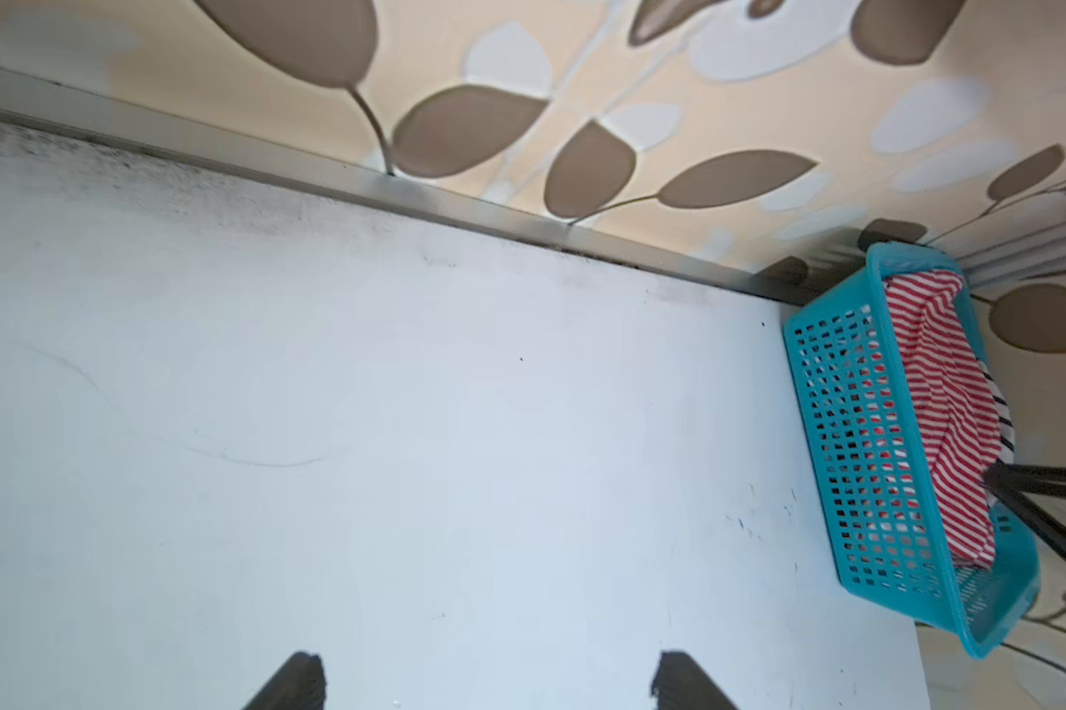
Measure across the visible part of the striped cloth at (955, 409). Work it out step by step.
Physical size ≈ 30.6 cm
Edges: (921, 273), (993, 560)
Size in pixels = sqrt((993 - 921)^2 + (560 - 273)^2) = 296 px
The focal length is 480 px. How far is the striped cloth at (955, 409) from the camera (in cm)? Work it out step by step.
Depth = focal length * physical size / size in pixels = 480 * 30.6 / 296 = 49.6 cm
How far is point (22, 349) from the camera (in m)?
0.205
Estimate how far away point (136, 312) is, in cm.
22.8
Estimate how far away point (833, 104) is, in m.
0.308
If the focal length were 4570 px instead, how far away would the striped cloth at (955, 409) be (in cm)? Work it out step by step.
Depth = focal length * physical size / size in pixels = 4570 * 30.6 / 296 = 472.4 cm
